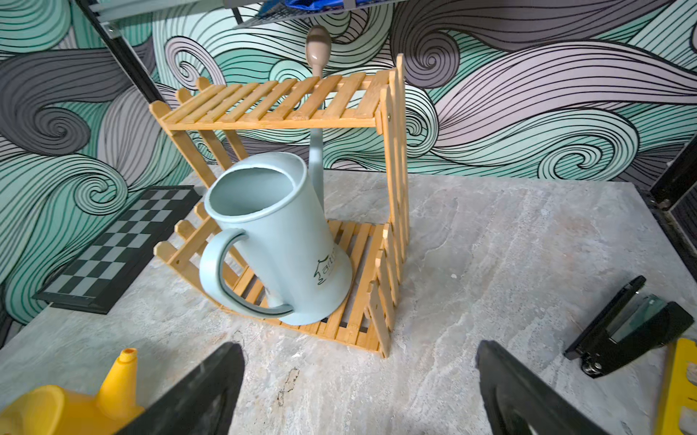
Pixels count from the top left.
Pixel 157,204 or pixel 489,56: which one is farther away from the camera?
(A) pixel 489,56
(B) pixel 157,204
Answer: (B) pixel 157,204
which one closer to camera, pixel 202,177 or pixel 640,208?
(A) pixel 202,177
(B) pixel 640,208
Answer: (A) pixel 202,177
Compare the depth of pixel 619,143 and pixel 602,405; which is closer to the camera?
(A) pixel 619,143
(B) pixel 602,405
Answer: (B) pixel 602,405
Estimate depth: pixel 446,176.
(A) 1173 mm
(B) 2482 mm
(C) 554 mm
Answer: (C) 554 mm
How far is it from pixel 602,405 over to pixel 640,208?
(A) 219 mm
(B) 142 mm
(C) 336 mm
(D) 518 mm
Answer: (C) 336 mm
